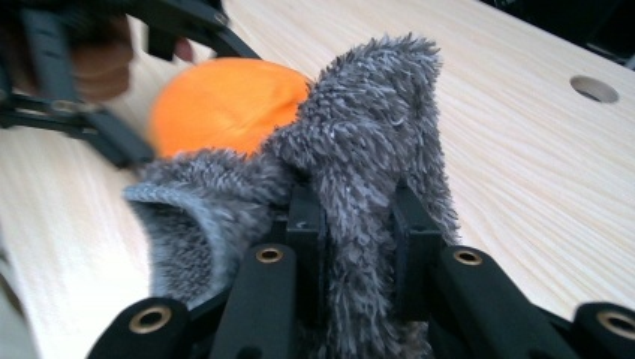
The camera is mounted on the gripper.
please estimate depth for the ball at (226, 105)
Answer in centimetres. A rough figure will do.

Estimated at 12 cm.

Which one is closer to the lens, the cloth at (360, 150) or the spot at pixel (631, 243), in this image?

Pretty sure it's the cloth at (360, 150).

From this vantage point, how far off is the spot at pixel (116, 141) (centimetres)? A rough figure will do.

It's about 13 cm away.

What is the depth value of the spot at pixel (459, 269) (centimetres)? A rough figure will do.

About 6 cm from the camera.

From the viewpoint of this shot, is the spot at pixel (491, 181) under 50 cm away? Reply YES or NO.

YES

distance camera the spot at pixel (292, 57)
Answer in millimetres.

About 350 mm.

